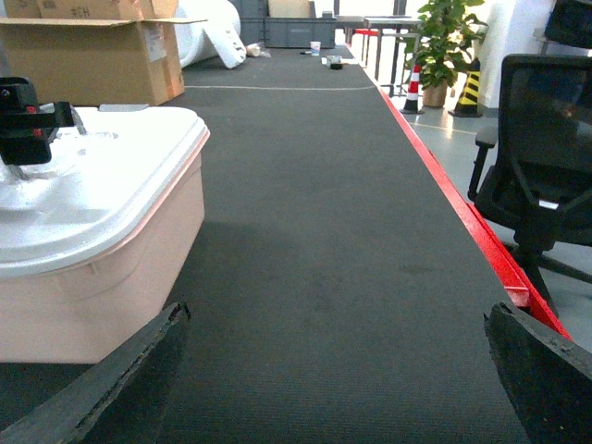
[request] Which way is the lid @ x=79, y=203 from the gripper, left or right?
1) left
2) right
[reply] 1
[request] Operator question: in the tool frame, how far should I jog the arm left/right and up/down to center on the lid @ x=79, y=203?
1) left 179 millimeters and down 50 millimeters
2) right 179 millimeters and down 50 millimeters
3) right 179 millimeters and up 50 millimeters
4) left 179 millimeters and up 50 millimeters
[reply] 1
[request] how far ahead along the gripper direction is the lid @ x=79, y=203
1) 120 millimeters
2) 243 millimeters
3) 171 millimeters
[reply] 3
